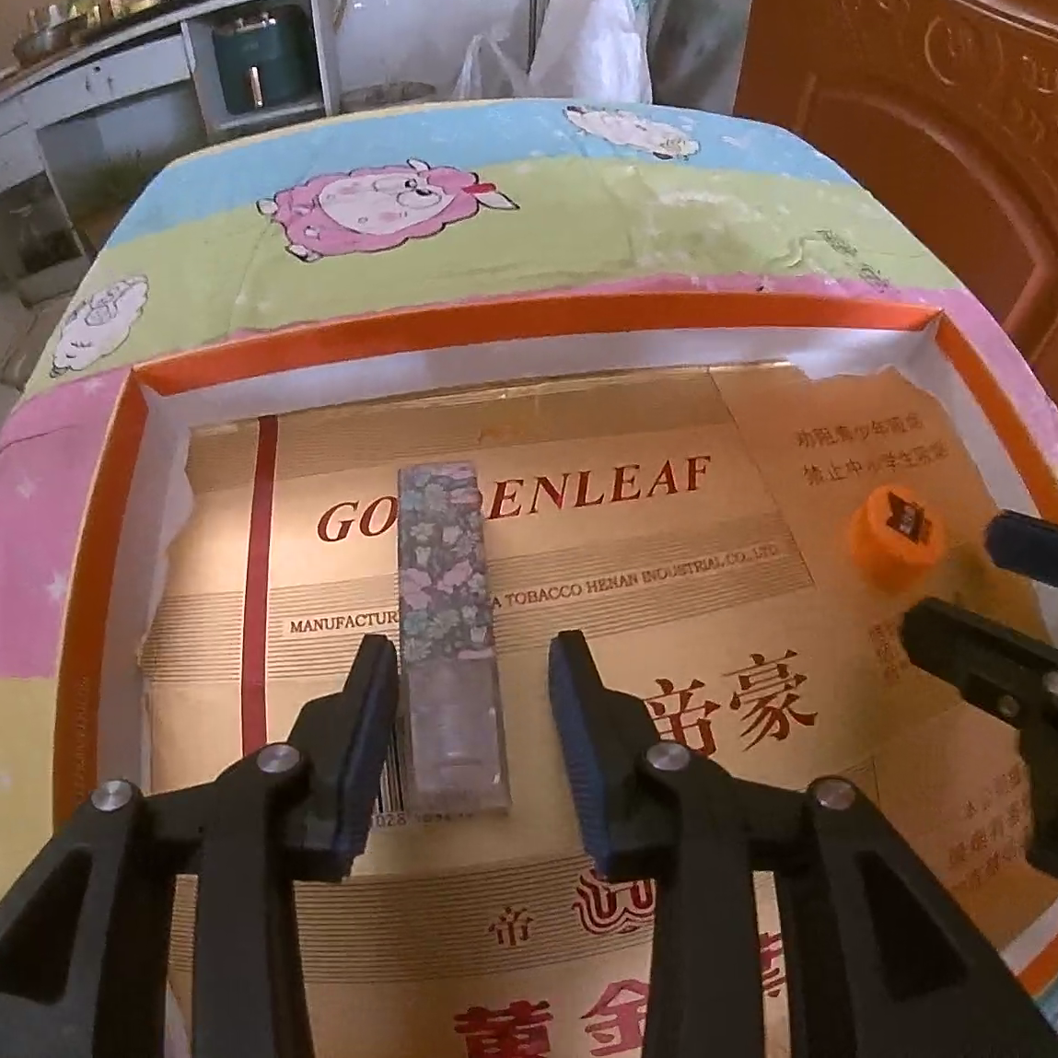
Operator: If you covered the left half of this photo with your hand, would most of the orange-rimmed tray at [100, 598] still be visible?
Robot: no
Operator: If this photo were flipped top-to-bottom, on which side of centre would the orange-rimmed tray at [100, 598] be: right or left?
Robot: left
